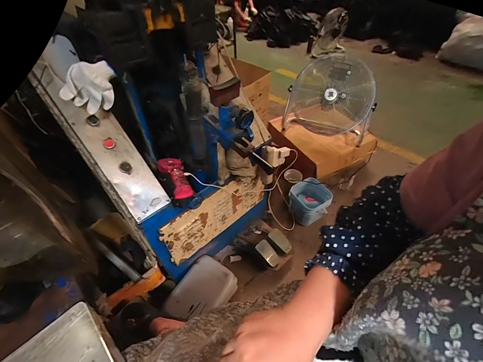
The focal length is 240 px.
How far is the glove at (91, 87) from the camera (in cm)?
62.8
